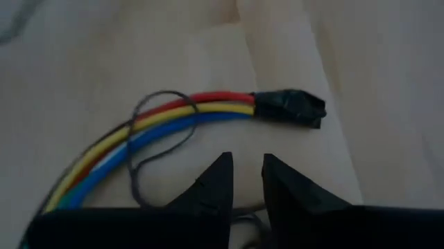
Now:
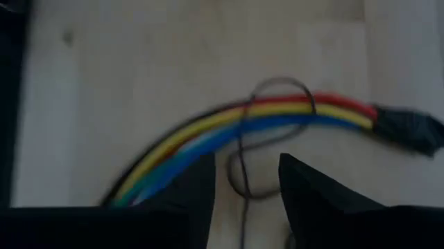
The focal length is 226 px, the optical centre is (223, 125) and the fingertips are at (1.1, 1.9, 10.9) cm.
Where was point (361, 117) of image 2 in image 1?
[241, 105]
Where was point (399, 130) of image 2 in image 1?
[277, 109]
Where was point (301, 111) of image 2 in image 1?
[185, 113]
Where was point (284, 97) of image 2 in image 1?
[167, 105]
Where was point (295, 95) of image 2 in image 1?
[177, 101]
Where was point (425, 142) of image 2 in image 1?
[303, 116]
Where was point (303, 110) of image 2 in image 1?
[187, 112]
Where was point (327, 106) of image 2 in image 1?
[209, 103]
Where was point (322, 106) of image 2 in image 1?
[204, 104]
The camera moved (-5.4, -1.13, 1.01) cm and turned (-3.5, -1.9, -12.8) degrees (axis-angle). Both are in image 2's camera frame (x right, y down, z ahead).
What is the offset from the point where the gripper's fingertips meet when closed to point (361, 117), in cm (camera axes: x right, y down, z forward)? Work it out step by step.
In image 1: (241, 105)
Lens distortion: small
Without the rotation = (241, 105) rotated by (3.5, 1.9, 12.8) degrees = (254, 96)
Disparity in x = 254 − 361 = -107 px
Pixels from centre = 254 − 223 = 31 px
Depth = (focal length × move right − pixels from centre × move ahead) ÷ disparity = (226 × (-5.4) − 31 × 1.01) ÷ (-107) = (-1220.4 − 31.31) ÷ (-107) = -1251.71 ÷ (-107) = 11.7 cm
Right of the camera = (x − centre x) × depth ÷ focal length = (361 − 223) × 11.7 ÷ 226 = 7.1 cm
Down from the camera = (y − centre y) × depth ÷ focal length = (117 − 125) × 11.7 ÷ 226 = -0.4 cm
Offset = (right, down, depth) − fingertips = (7.1, -0.4, 11.7) − (1.1, 1.9, 10.9) = (6.0, -2.3, 0.8) cm
If I closed now, would that point be between the fingertips? no
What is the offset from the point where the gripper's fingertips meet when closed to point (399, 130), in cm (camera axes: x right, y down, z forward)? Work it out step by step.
In image 1: (277, 109)
Lens distortion: small
Without the rotation = (277, 109) rotated by (3.5, 1.9, 12.8) degrees = (289, 108)
Disparity in x = 289 − 399 = -110 px
Pixels from centre = 289 − 223 = 66 px
Depth = (focal length × move right − pixels from centre × move ahead) ÷ disparity = (226 × (-5.4) − 66 × 1.01) ÷ (-110) = (-1220.4 − 66.66) ÷ (-110) = -1287.06 ÷ (-110) = 11.7 cm
Right of the camera = (x − centre x) × depth ÷ focal length = (399 − 223) × 11.7 ÷ 226 = 9.1 cm
Down from the camera = (y − centre y) × depth ÷ focal length = (130 − 125) × 11.7 ÷ 226 = 0.3 cm
Offset = (right, down, depth) − fingertips = (9.1, 0.3, 11.7) − (1.1, 1.9, 10.9) = (8.0, -1.6, 0.8) cm
If I closed now, would that point be between the fingertips? no
